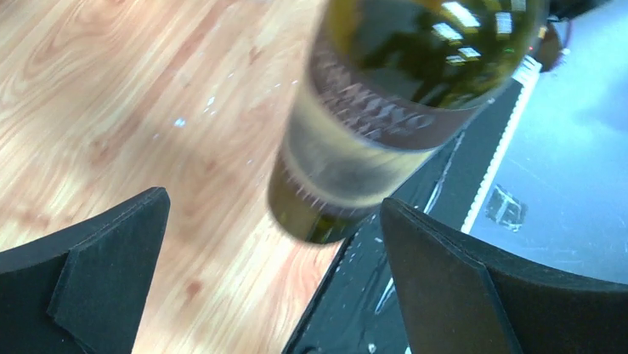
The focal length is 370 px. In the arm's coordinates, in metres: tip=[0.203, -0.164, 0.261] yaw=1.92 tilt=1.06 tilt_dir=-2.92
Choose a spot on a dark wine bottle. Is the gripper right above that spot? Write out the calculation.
Dark wine bottle: pixel (428, 30)
Spot straight below the gripper: (223, 210)
Error right in the image ≈ 0.032 m
Error up in the image ≈ 0.046 m
Image right, in the arm's axes = (cos(yaw), sin(yaw)) = (cos(1.92), sin(1.92)) = (-0.342, 0.940)
Image up, in the arm's axes = (-sin(yaw), cos(yaw)) = (-0.940, -0.342)
Move = error right × image right + error up × image up = 0.032 × (-0.342, 0.940) + 0.046 × (-0.940, -0.342) = (-0.054, 0.014) m
New position = tip + move = (0.203, -0.164) + (-0.054, 0.014) = (0.149, -0.150) m
Distance to move = √((-0.054)² + 0.014²) = 0.056 m
Lined up (within 0.02 m)? 0.056 ≥ 0.02, so no
